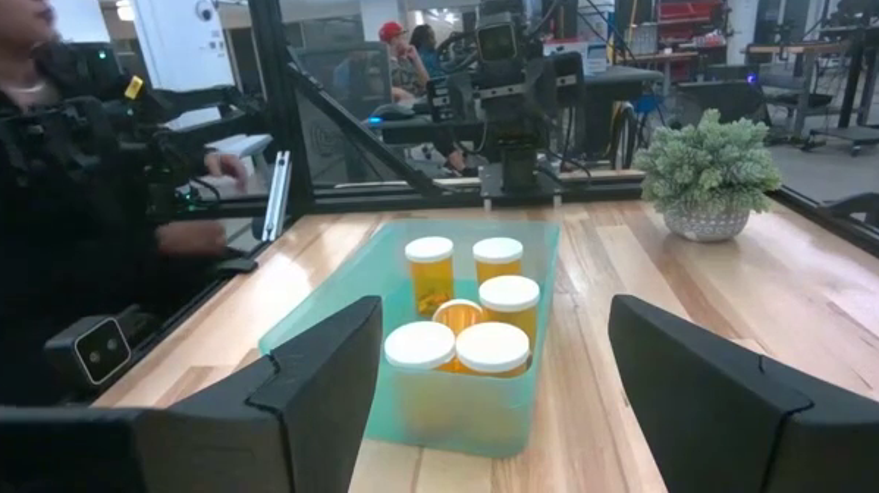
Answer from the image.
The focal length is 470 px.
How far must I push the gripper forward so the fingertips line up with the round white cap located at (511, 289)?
22.1 centimetres

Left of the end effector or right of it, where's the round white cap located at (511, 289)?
Right

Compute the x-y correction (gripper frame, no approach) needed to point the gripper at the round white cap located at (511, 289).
Right 3.3 centimetres and down 11.0 centimetres

